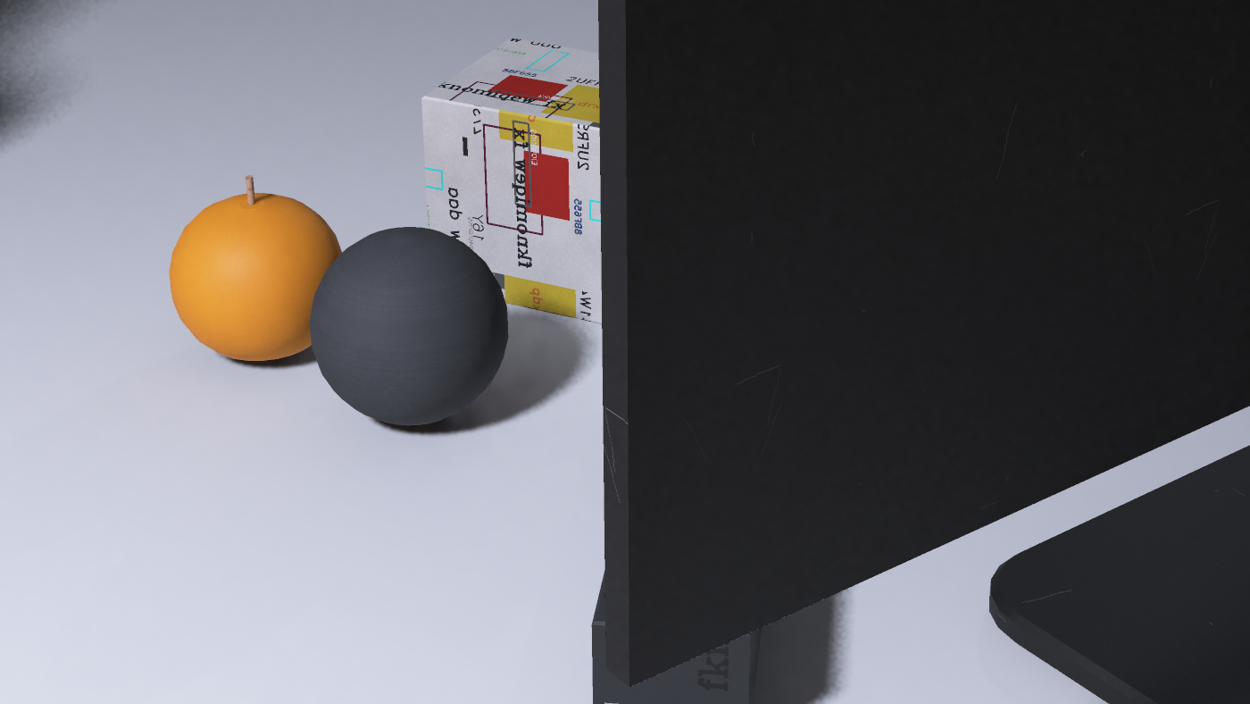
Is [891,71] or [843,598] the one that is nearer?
[891,71]

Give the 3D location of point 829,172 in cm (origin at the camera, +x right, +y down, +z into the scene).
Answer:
(3.9, -3.4, 42.8)

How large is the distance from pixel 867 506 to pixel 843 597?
19.5 cm

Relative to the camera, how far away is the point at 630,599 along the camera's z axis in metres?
0.441

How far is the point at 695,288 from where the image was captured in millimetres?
418

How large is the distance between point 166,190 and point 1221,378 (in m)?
0.517

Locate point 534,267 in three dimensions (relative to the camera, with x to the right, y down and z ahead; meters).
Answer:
(-0.033, -0.031, 0.820)

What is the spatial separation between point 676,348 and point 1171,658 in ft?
0.847

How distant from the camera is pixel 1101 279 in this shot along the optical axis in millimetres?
493

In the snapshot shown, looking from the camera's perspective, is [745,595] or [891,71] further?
[745,595]

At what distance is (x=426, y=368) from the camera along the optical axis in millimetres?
718

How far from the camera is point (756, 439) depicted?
44.5 centimetres

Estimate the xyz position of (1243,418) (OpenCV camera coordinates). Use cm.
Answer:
(20.9, 2.2, 75.6)

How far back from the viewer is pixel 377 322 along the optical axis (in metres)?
0.715

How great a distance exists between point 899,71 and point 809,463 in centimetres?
8.3

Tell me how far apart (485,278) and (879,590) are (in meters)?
0.169

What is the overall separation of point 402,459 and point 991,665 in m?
0.211

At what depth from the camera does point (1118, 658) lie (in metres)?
0.620

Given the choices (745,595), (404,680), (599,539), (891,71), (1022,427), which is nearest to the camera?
(891,71)

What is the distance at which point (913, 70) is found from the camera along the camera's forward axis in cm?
43.1

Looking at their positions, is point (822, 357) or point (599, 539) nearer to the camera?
point (822, 357)

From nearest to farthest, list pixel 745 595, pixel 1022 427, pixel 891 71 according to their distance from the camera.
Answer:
pixel 891 71 → pixel 745 595 → pixel 1022 427

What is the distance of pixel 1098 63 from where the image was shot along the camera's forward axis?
46.4 centimetres
